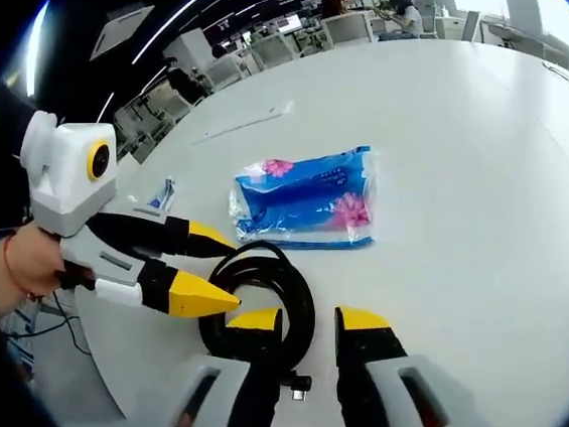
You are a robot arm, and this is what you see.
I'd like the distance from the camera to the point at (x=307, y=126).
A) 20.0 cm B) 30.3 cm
B

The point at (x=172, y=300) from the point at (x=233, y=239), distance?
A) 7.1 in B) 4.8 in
B

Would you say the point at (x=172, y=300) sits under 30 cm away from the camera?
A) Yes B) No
A

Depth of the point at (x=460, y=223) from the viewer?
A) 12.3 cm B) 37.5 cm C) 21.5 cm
A

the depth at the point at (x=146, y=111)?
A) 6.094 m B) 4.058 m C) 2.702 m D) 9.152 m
B

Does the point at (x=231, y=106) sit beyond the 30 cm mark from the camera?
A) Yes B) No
A

